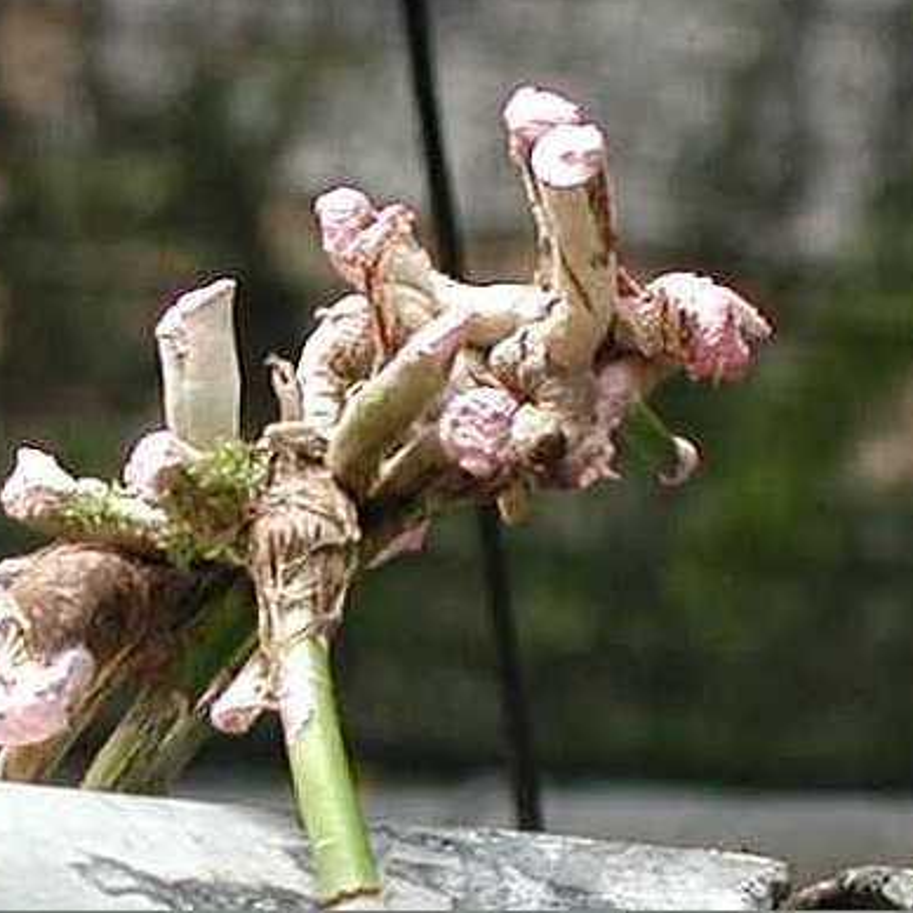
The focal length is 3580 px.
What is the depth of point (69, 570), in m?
0.570
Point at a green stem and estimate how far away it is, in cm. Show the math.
Location: (325, 777)
Opposite edges: (300, 641), (347, 897)
Size in the image = sqrt((347 - 300)**2 + (897 - 641)**2) = 260 px
True size ~ 3.8 cm
Distance from the camera = focal length * true size / size in the image = 3580 * 3.8 / 260 = 52.3 cm
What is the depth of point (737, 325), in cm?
55.8
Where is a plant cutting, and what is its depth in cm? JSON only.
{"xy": [335, 483], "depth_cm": 57.5}
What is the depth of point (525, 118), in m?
0.556
